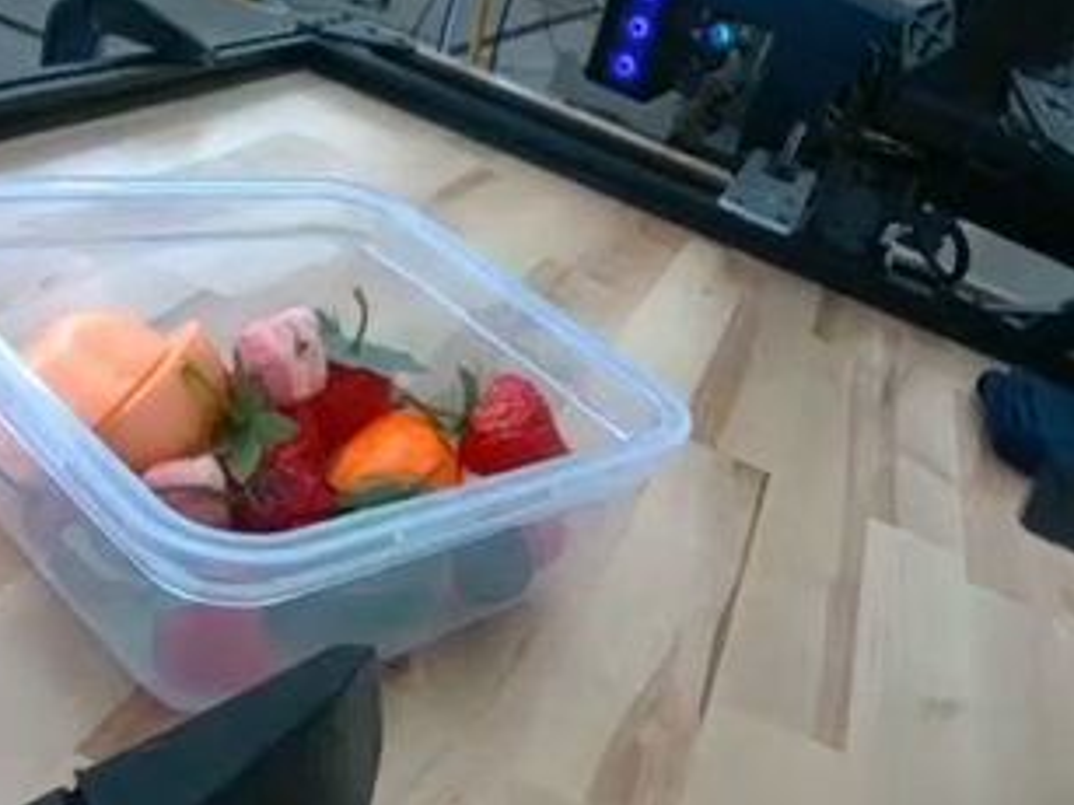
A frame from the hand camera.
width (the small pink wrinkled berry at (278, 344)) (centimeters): 2.4
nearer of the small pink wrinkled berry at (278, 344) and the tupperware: tupperware
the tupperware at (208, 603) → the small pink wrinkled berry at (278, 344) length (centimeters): 12.7
